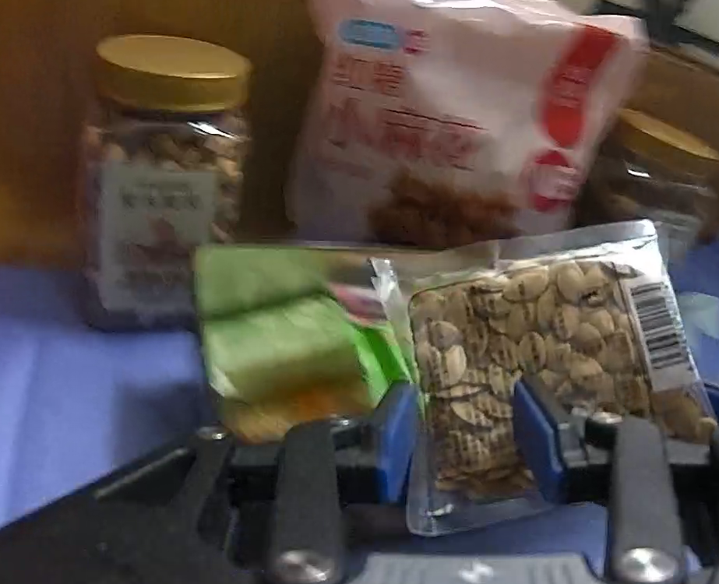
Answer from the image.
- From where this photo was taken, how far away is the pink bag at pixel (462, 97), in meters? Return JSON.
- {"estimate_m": 0.321}
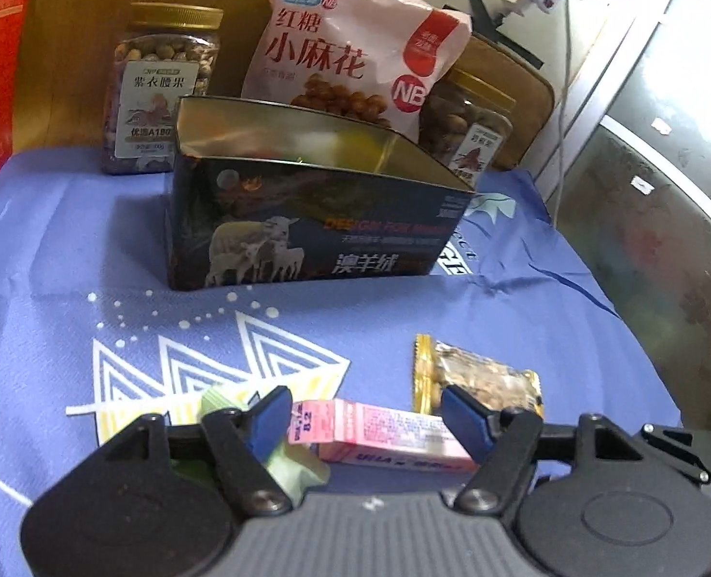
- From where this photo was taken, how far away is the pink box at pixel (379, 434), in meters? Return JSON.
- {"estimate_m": 0.132}
